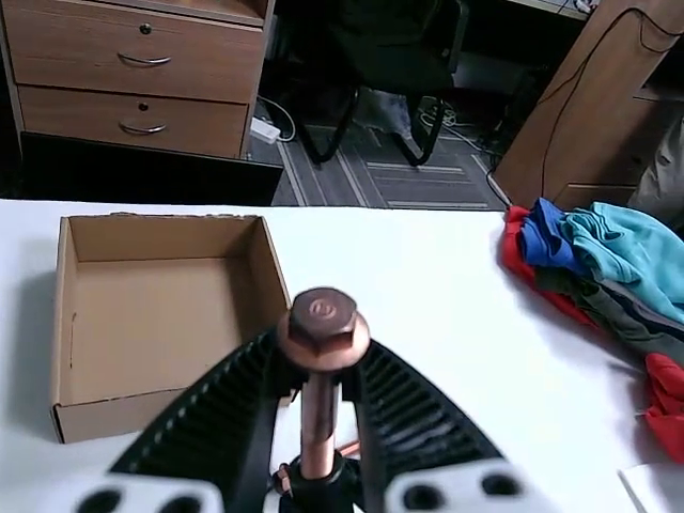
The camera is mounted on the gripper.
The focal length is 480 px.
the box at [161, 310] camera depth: 14.0 inches
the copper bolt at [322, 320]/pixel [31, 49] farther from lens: pixel [31, 49]
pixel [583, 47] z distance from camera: 58.5 inches
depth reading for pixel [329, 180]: 60.8 inches
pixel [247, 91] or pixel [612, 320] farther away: pixel [247, 91]
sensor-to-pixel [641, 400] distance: 18.0 inches
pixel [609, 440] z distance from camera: 16.3 inches
